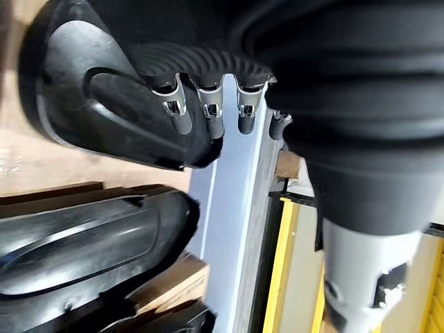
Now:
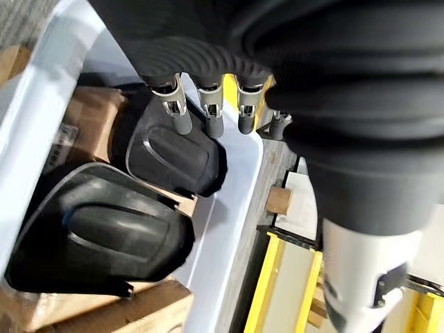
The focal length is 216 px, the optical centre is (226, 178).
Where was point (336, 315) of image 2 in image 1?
on the gripper
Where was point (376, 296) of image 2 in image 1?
on the gripper
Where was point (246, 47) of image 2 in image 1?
on the gripper
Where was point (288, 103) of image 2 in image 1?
on the gripper
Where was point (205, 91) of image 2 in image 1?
on the gripper
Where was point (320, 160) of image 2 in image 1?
on the gripper
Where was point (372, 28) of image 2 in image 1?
on the gripper
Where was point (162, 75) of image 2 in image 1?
on the gripper
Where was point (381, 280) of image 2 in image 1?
on the gripper
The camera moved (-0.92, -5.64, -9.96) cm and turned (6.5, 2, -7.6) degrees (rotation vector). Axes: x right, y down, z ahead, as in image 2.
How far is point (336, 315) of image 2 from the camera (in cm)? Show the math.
Same point in image 1: it moves with the camera, so can't triangulate
Depth by eye ≈ 7.4 cm
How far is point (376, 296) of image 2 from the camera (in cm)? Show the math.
Same point in image 1: it moves with the camera, so can't triangulate
Depth by eye ≈ 6.4 cm
